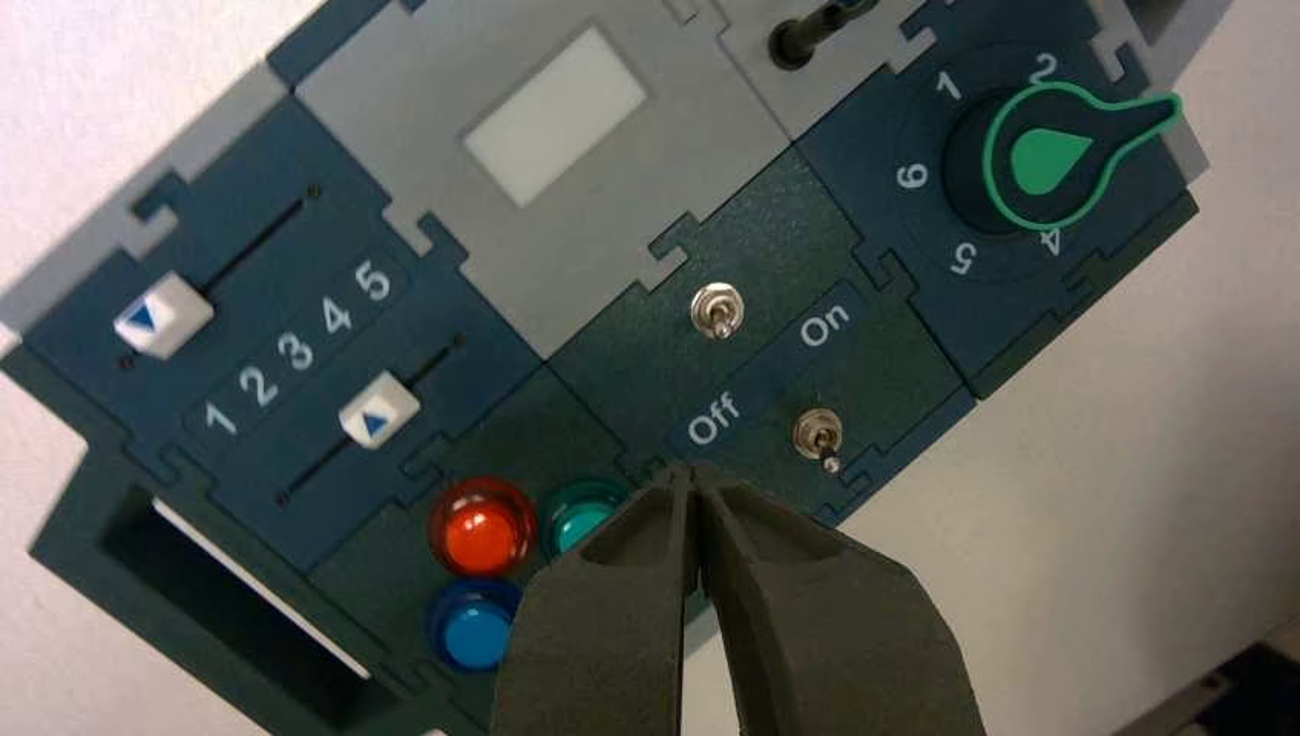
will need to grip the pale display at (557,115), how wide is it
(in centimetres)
Maybe 2.6 cm.
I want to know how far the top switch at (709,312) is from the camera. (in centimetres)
I'd say 20.2 cm.
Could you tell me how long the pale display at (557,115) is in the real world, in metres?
About 0.049 m, I think.
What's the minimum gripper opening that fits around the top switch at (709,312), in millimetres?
Roughly 16 mm.
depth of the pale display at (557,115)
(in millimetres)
Roughly 187 mm.
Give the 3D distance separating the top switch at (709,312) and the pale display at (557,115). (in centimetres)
It's about 7.1 cm.
